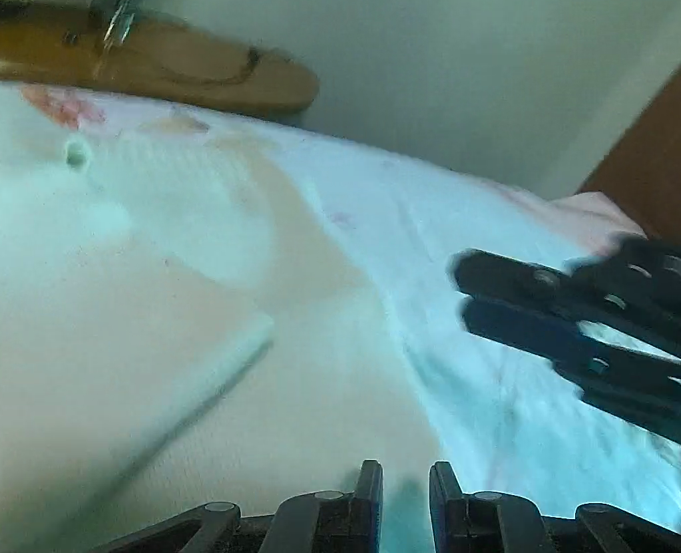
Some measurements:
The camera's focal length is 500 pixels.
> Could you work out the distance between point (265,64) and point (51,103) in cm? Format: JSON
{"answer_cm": 68.3}
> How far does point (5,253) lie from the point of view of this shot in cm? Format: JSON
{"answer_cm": 14.9}
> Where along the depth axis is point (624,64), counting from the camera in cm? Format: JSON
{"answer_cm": 140.3}
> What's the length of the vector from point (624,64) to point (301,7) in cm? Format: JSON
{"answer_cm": 114.7}
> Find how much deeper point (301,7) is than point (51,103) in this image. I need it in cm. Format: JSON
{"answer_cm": 69.0}
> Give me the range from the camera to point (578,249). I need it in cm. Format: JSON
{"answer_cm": 58.0}
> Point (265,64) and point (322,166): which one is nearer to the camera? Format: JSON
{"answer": "point (322,166)"}
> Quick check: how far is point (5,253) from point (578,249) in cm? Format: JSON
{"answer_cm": 60.1}
